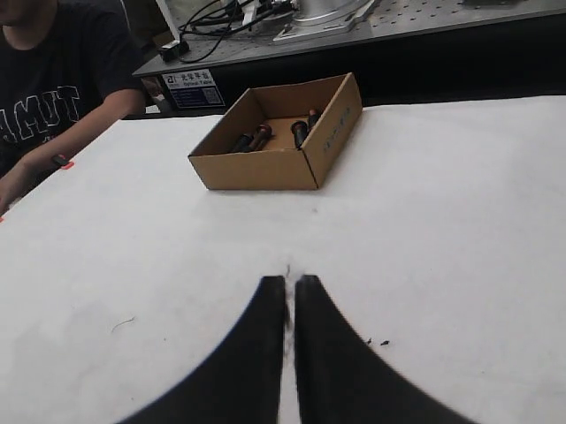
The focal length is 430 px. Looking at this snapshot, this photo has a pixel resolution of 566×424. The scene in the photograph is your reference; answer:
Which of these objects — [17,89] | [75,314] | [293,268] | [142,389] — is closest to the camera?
[142,389]

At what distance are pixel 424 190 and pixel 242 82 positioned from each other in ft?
1.212

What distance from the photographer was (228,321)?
0.332 metres

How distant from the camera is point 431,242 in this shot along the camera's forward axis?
328mm

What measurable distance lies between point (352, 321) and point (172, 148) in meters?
0.395

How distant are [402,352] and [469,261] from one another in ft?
0.271

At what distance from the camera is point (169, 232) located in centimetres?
44.9

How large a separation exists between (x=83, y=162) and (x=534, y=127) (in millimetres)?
597

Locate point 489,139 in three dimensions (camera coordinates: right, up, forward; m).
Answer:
(0.185, 0.049, 0.398)

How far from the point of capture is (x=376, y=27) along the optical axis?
53.8 centimetres

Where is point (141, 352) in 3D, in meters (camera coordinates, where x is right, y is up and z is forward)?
(-0.112, -0.123, 0.337)

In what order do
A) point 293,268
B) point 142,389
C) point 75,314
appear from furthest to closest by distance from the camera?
point 75,314, point 293,268, point 142,389

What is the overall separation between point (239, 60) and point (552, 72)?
391mm

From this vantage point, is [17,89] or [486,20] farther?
[17,89]

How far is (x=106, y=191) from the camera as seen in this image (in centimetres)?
56.8

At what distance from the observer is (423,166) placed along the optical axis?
39.8cm

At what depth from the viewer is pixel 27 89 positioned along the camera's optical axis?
0.915m

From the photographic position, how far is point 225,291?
359 millimetres

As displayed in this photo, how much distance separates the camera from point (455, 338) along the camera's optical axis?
0.870ft

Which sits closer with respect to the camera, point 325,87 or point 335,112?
point 335,112

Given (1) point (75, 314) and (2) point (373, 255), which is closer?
(2) point (373, 255)

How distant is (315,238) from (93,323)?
0.206m

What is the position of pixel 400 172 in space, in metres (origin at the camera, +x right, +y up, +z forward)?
(0.106, 0.018, 0.402)
